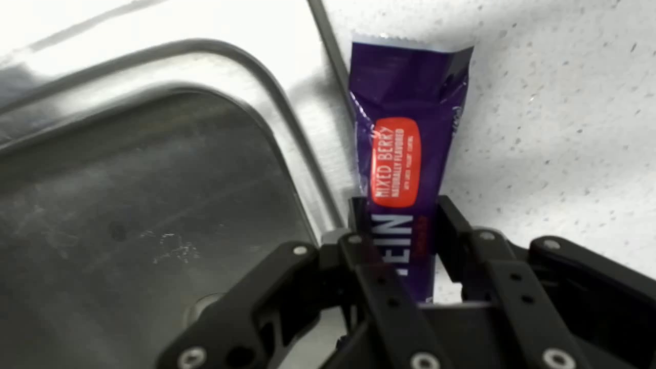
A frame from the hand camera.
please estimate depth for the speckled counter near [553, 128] 19.7cm
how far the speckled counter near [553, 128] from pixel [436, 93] 9.9cm
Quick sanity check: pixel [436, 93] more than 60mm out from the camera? yes
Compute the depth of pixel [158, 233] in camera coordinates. 39.1cm
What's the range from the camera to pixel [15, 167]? 35.7cm
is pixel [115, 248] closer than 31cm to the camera no
